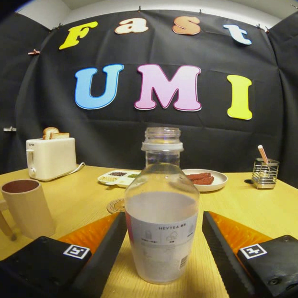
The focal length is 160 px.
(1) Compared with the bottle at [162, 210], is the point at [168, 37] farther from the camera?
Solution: yes
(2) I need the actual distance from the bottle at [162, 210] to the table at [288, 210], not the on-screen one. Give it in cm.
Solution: That's roughly 35.0 centimetres.
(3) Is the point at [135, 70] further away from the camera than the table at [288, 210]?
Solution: yes
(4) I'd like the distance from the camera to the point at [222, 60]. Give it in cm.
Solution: The point at [222, 60] sits about 71.1 centimetres away.
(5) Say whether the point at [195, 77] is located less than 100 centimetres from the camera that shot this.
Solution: yes
